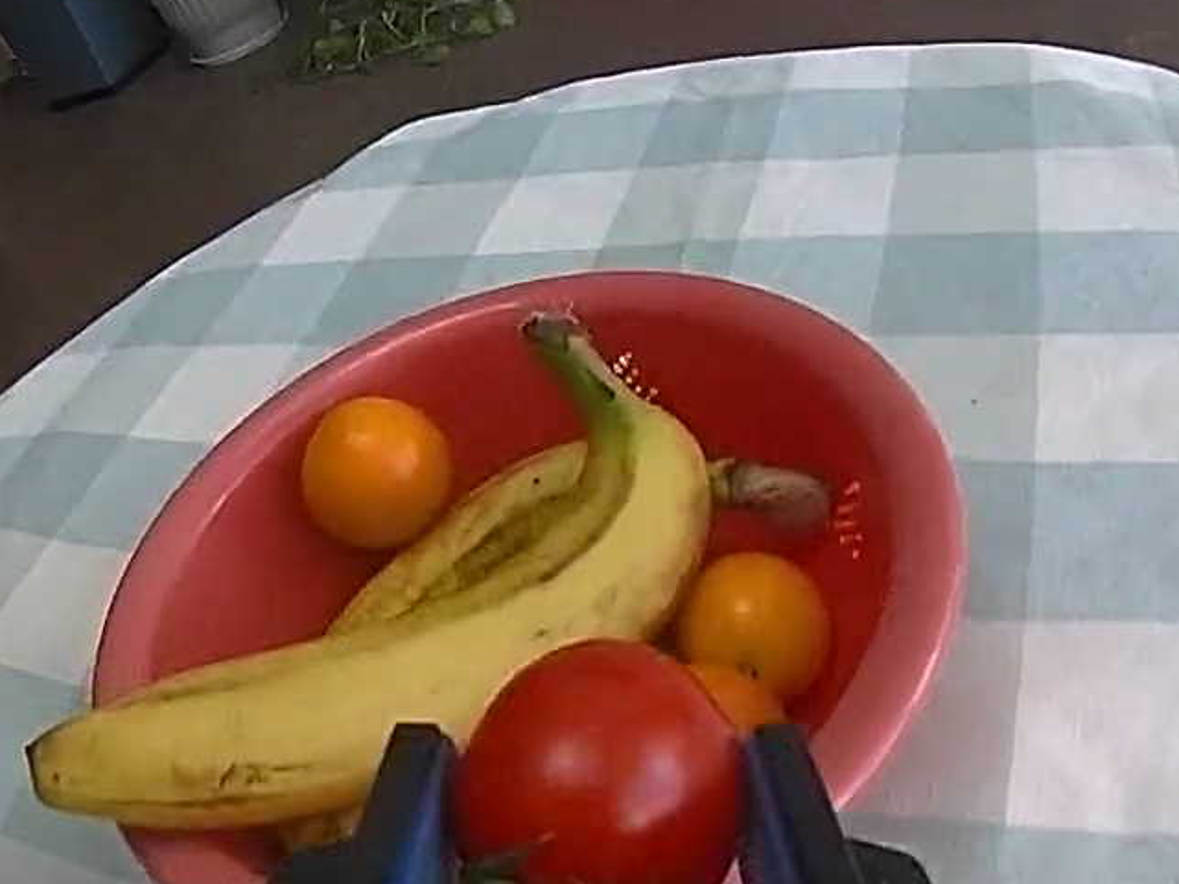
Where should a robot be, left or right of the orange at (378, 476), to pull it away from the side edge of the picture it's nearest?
right

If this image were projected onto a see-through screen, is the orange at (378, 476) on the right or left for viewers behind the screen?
right

